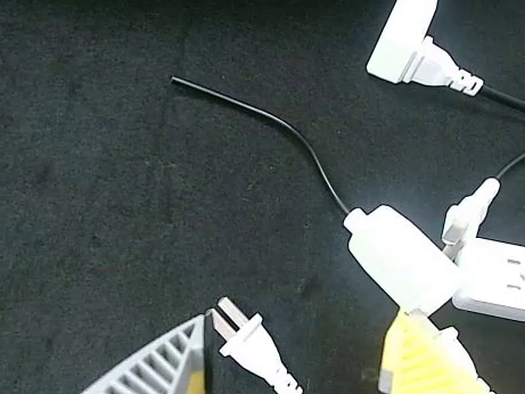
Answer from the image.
If the image were rotated 180 degrees, which side of the outlet sockets would the small two-prong plug seen at (252, 345) be on, right or left?
Right.
To slide the small two-prong plug seen at (252, 345) toward the bulkier white plug seen at (399, 257), which way should I push it, left or right, from the camera's view?
Right.
If a vertical line is drawn on the image halfway between the angled plug seen at (417, 46) and the outlet sockets, is the angled plug seen at (417, 46) to its left or right?
Left.
